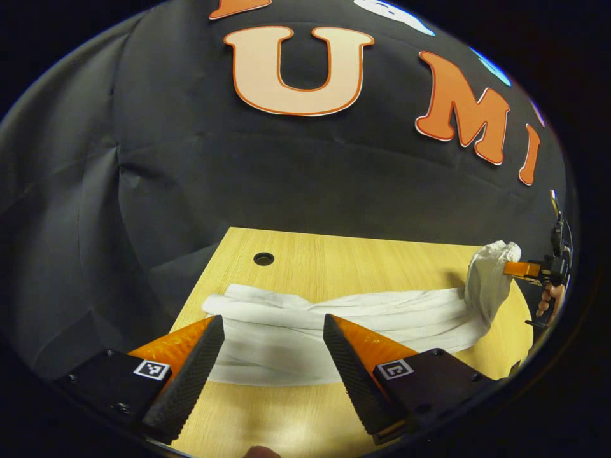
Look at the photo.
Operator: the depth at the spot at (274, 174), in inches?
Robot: Approx. 16.0 in.
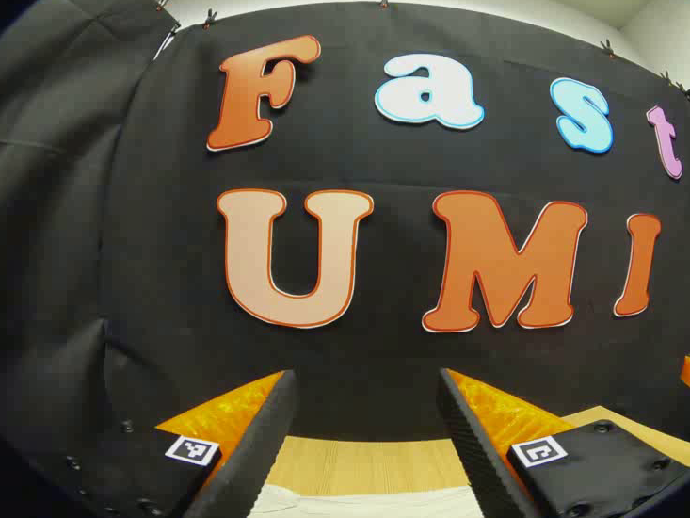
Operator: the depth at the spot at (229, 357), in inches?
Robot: Approx. 24.7 in.
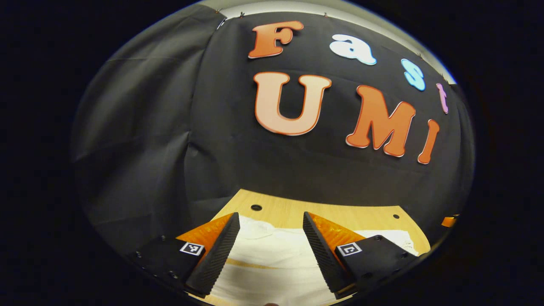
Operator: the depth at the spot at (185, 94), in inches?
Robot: Approx. 20.1 in.
